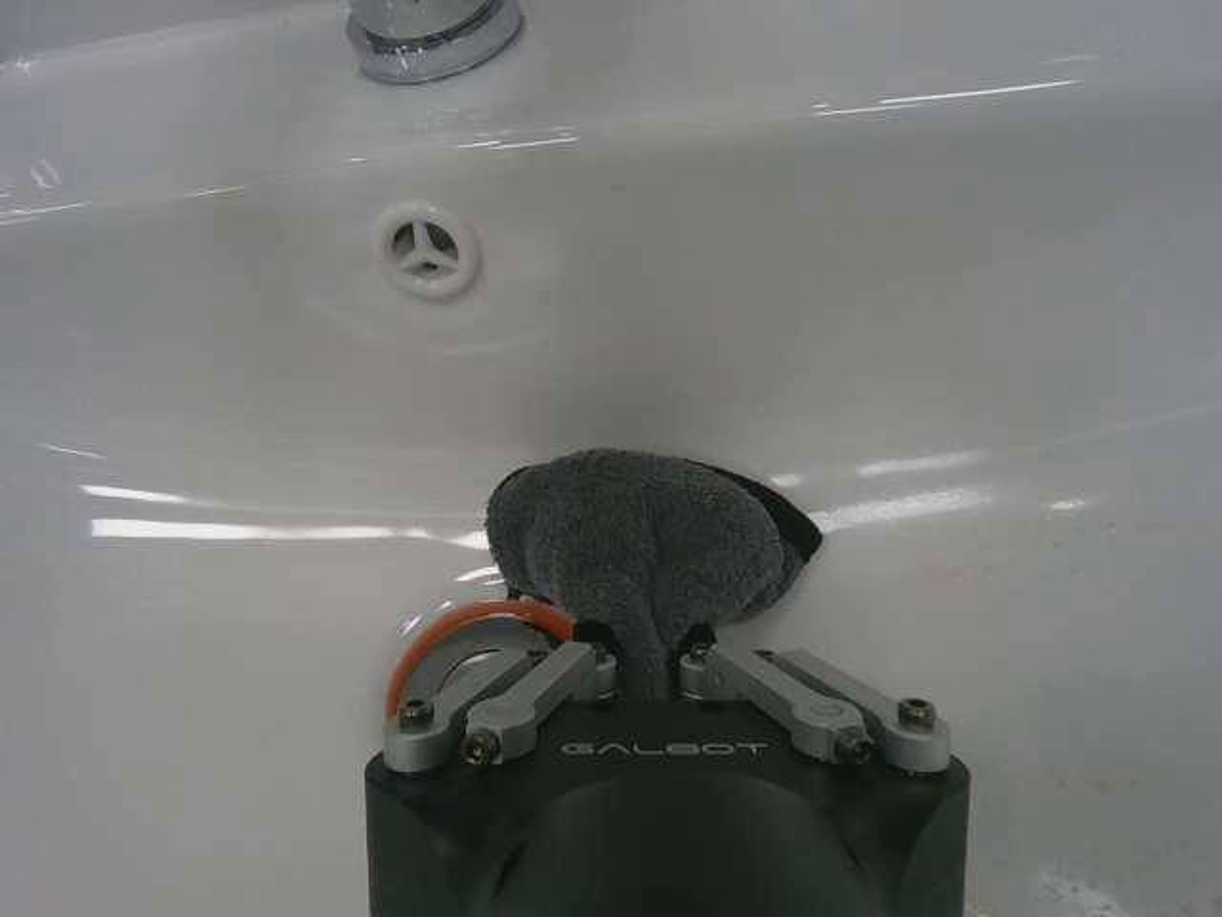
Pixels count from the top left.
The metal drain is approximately 2.8 centimeters in width.
